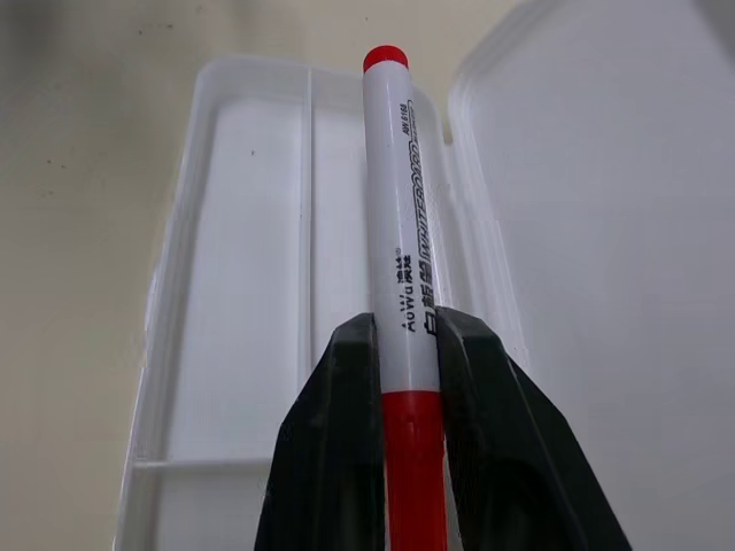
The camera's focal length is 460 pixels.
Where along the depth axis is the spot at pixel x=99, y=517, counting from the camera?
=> Roughly 10.3 cm
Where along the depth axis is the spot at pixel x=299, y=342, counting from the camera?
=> Roughly 13.1 cm
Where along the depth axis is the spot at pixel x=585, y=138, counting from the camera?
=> Roughly 12.1 cm
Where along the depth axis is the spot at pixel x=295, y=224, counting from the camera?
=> Roughly 15.0 cm
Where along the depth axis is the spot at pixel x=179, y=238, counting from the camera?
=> Roughly 13.9 cm
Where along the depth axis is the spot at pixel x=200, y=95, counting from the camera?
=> Roughly 16.7 cm
